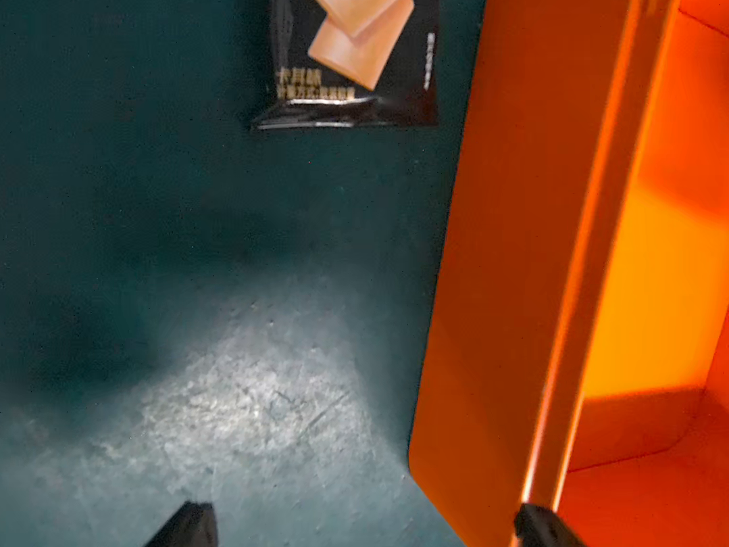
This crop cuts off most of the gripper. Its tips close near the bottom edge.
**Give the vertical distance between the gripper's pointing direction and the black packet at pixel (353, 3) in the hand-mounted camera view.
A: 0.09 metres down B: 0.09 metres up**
B

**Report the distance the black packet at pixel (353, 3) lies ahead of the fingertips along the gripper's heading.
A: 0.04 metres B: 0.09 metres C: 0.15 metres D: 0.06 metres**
D

